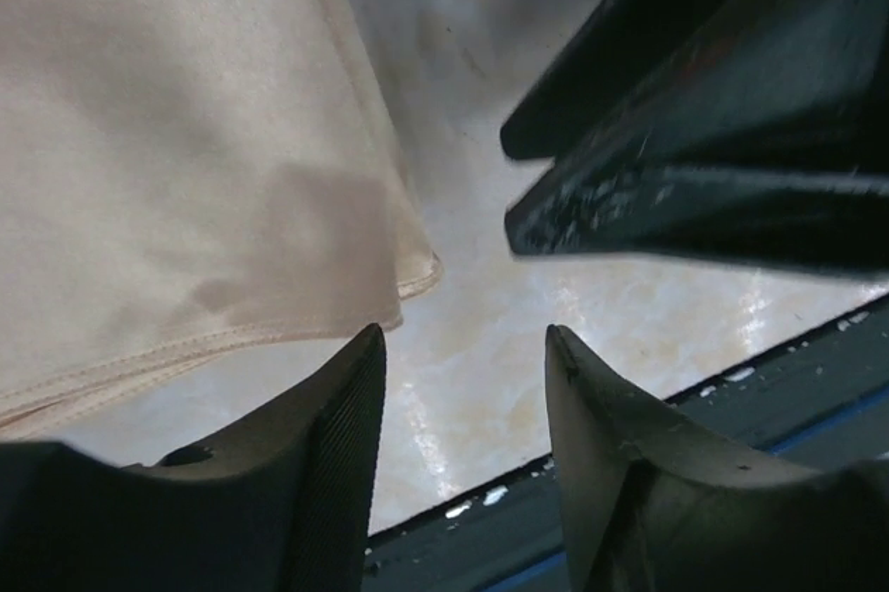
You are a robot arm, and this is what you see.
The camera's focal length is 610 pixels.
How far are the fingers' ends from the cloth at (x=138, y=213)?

9.5 cm.

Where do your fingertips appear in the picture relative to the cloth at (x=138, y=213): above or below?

Below.

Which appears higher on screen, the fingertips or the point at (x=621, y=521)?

The fingertips.

